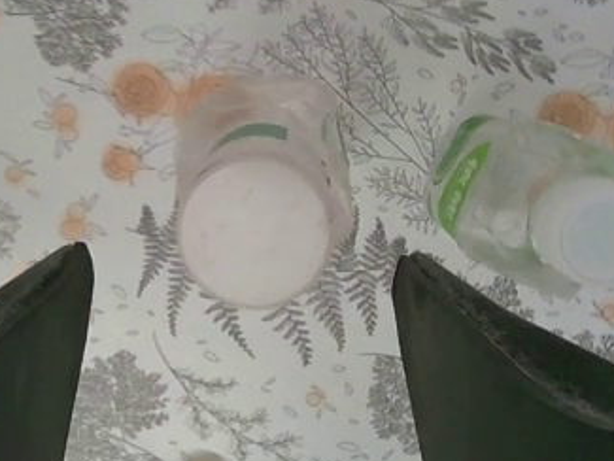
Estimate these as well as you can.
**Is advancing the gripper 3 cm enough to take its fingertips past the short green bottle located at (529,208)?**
No.

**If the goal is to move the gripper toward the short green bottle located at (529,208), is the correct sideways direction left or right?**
Right.

